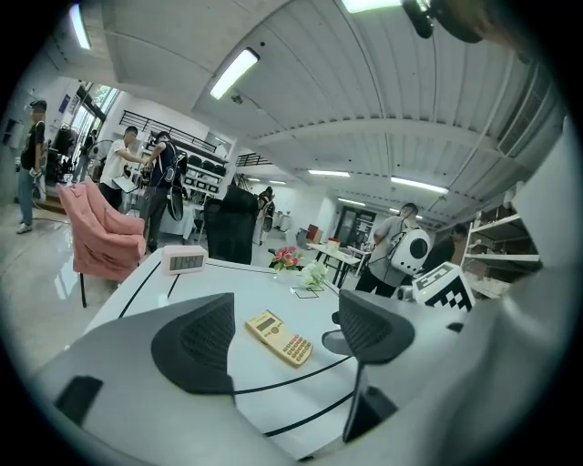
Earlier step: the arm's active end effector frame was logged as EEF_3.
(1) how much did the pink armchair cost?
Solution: Can't tell from the photo.
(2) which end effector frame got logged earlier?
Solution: The logged end effector frame was EEF_3.
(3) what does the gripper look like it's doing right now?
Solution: It seems to be lining up over a white table to pick up the calculator between its jaws.
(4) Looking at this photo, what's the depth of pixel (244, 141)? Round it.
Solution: Close to 3.4 m.
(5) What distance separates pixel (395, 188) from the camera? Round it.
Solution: Looks like 3.5 m.
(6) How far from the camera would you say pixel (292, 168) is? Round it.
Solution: 4.7 m.
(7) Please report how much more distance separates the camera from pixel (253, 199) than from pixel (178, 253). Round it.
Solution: It's 0.8 m deeper.
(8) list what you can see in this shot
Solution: A calculator, a small digital clock, flowers, a white table, a pink armchair, a black chair, shelves, several people and the dark gripper jaws.
